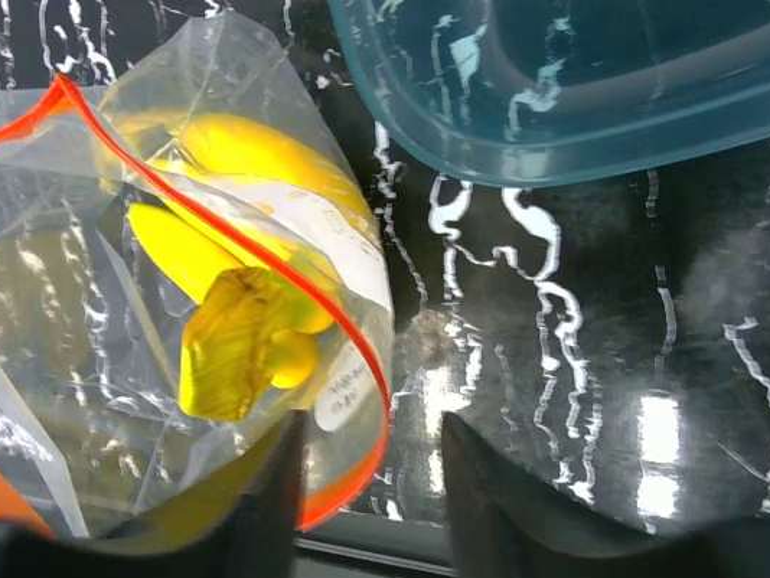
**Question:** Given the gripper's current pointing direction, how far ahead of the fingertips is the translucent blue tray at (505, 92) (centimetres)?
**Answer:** 18.4

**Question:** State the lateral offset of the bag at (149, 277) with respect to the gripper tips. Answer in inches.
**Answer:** left: 6.0

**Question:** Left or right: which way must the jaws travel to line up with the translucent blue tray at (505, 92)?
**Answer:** right

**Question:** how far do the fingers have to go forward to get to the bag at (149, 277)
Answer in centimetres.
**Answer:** 20.6

